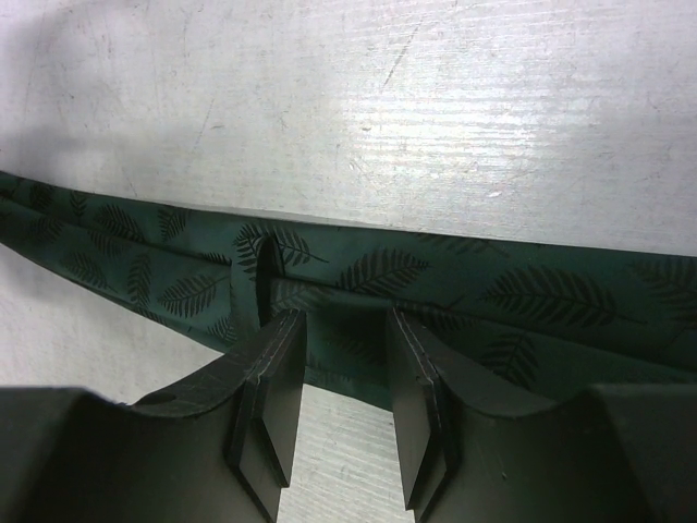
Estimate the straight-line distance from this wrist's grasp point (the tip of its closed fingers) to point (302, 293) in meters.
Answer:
0.018

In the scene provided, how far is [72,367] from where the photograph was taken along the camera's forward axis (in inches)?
10.58

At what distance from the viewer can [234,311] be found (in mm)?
173

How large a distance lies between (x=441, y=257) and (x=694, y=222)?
0.066 metres

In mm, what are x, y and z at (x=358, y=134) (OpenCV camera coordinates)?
(4, -43, 148)

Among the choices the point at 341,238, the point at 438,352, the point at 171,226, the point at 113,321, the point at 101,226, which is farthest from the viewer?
the point at 113,321

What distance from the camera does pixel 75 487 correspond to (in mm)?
33

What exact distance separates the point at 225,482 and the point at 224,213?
0.136 m

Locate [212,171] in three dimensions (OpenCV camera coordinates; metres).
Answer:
(-0.057, -0.038, 0.183)

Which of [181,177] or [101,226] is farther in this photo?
[101,226]

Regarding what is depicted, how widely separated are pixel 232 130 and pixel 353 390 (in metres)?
0.114

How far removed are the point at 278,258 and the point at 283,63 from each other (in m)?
0.072

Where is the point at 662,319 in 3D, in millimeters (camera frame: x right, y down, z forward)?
(82, 15, 110)

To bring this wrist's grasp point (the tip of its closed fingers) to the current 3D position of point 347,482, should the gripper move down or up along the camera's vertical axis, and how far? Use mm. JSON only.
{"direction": "down", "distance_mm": 75}

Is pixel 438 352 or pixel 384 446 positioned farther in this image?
pixel 384 446

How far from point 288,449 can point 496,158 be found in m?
0.102

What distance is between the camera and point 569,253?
12.1cm

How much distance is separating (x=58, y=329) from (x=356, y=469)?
0.212 m

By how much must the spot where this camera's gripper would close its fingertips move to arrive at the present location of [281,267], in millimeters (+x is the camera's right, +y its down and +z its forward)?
(-22, -16, 16)

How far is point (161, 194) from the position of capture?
7.89 inches

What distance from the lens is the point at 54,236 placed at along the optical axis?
0.228 m

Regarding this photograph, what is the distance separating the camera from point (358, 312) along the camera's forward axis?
0.150m

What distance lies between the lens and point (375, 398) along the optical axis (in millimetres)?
159

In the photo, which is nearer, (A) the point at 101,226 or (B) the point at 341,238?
(B) the point at 341,238

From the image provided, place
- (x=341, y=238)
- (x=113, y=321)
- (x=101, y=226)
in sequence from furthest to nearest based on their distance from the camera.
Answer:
1. (x=113, y=321)
2. (x=101, y=226)
3. (x=341, y=238)

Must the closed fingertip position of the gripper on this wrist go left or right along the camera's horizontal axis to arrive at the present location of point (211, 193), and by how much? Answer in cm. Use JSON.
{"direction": "left", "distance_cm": 5.5}

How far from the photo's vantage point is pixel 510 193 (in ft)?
0.422
